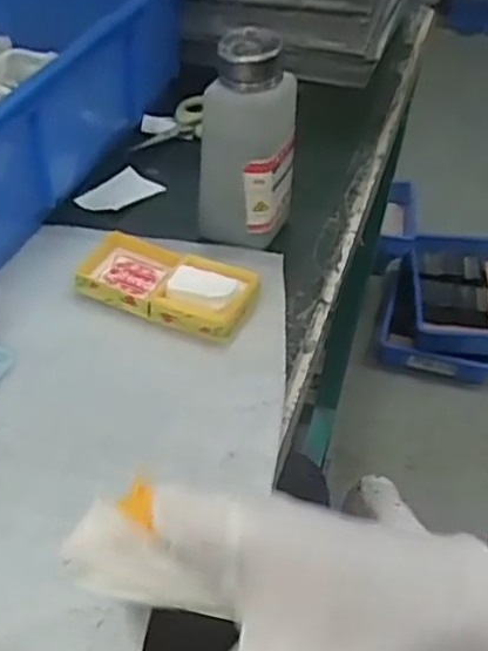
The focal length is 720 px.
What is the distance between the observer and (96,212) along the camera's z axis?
0.56 meters

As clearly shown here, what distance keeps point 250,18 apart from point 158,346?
0.39 meters

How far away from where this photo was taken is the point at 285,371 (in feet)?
1.44

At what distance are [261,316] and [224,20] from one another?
14.19 inches

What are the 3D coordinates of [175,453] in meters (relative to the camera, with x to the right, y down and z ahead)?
(-0.037, 0.068, 0.374)

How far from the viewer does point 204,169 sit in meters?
0.51

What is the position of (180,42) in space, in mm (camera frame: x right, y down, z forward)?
(-63, -249, 730)

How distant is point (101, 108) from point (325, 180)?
0.621 ft

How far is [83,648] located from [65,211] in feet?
1.14

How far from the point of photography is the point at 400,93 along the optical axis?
28.26 inches

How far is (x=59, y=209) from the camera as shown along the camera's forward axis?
545 mm

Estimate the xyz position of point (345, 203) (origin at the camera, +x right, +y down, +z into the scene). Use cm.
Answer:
(7.3, -8.5, 58.1)

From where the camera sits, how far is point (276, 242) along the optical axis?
53.8cm

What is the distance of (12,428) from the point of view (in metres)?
0.39

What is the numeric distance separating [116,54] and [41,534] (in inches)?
15.63

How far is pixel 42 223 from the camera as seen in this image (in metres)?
0.53

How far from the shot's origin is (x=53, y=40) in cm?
72.2
